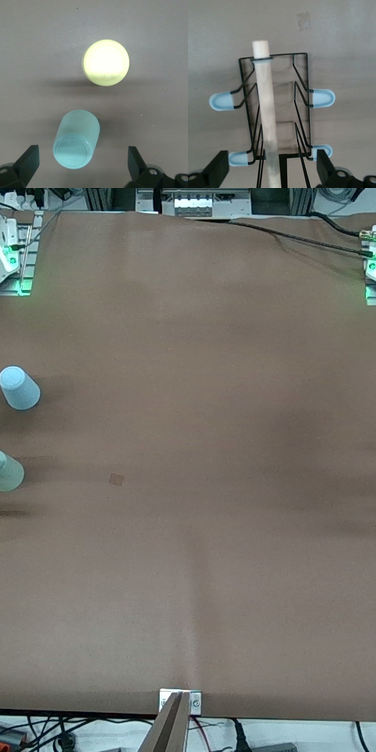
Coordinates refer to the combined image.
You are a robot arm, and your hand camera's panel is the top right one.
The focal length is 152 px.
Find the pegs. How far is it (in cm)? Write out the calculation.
Location: (223, 101)
Edges: (209, 104), (232, 100)
Apparent size = √((232 - 209)² + (104 - 100)²) = 23 px
Actual size ≈ 2.5 cm
Distance = focal length × actual size / apparent size = 152 × 2.5 / 23 = 16.5 cm
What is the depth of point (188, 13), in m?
0.273
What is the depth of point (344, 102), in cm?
32.1
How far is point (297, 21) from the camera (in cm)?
27.8
